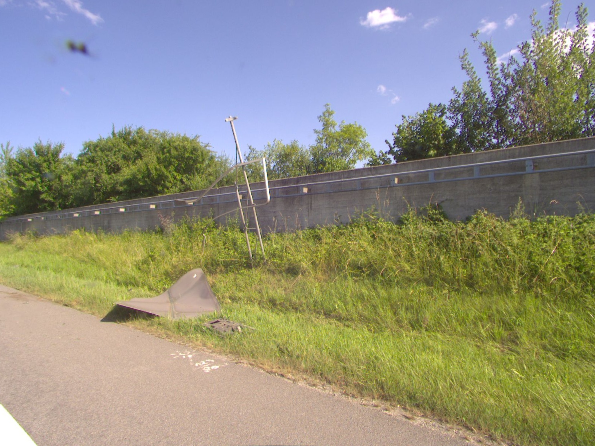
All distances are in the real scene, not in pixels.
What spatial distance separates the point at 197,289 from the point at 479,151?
23.7 ft

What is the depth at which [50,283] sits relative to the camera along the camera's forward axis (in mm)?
9376

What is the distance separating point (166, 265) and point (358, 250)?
5.87 metres

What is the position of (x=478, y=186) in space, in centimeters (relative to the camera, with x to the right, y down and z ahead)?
(356, -70, 750)

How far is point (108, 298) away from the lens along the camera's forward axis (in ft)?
24.0

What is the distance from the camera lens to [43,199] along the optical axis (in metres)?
25.4

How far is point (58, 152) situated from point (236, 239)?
69.9 ft

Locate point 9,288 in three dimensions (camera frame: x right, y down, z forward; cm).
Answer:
(-774, 171, 933)

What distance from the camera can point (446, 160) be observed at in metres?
7.87

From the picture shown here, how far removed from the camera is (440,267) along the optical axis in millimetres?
6722

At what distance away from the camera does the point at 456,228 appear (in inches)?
283

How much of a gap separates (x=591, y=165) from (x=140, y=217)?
14.6 meters

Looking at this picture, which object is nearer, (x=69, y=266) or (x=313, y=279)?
(x=313, y=279)

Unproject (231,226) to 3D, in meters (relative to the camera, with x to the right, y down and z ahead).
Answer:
(-2.09, 0.10, 11.34)

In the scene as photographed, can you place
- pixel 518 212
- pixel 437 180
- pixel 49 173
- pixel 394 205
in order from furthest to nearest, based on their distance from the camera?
1. pixel 49 173
2. pixel 394 205
3. pixel 437 180
4. pixel 518 212

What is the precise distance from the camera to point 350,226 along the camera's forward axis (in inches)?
345

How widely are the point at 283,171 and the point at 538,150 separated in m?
7.30

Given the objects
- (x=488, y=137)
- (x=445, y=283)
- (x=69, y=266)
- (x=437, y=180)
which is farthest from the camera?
(x=69, y=266)

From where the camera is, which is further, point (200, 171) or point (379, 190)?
point (200, 171)

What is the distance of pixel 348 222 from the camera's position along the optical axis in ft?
30.3

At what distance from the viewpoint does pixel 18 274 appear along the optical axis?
1166 cm

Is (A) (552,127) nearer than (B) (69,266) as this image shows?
Yes

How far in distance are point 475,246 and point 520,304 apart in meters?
1.28
